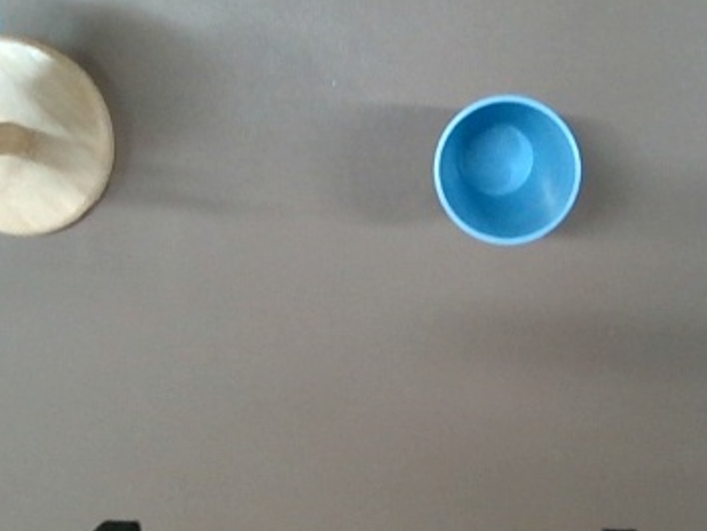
What's the range from the camera to the spot at pixel (x=15, y=73)? Answer in cm.
52.5 centimeters
How much distance separates the camera from the spot at pixel (x=15, y=397)? Answer in cm.
59.1 centimeters
Work out how far the spot at pixel (x=539, y=501) is from the camera's viewpoint. Answer in cm.
55.9 centimeters
Measure the spot at pixel (x=229, y=191) to the spot at pixel (x=15, y=73), straight line. Answer in cm.
15.5 centimeters
